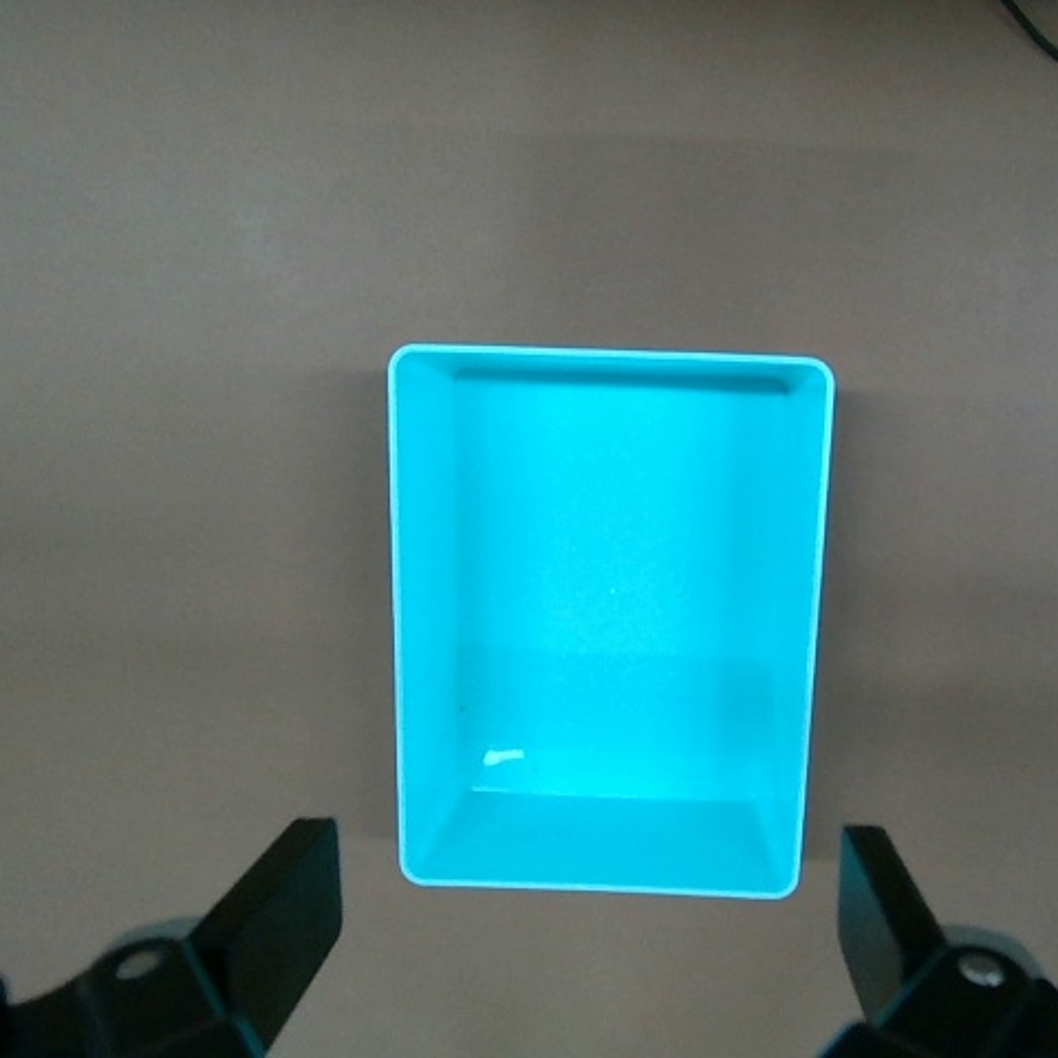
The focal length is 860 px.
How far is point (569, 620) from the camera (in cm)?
58.4
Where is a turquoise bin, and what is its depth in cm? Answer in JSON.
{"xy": [611, 512], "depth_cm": 57.1}
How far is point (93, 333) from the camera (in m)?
0.56
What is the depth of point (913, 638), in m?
0.58
